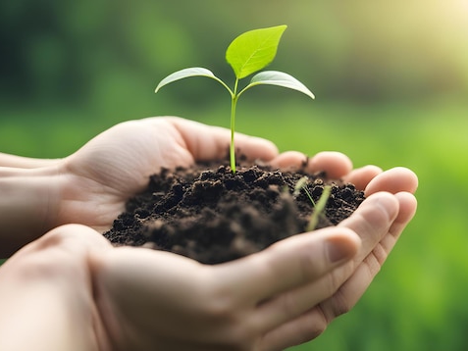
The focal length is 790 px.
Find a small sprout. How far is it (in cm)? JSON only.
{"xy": [242, 67], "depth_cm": 43.8}
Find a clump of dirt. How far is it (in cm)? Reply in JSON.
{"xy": [226, 211], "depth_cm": 39.0}
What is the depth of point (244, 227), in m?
0.37
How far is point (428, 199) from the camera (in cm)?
60.6
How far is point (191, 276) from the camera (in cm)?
34.3
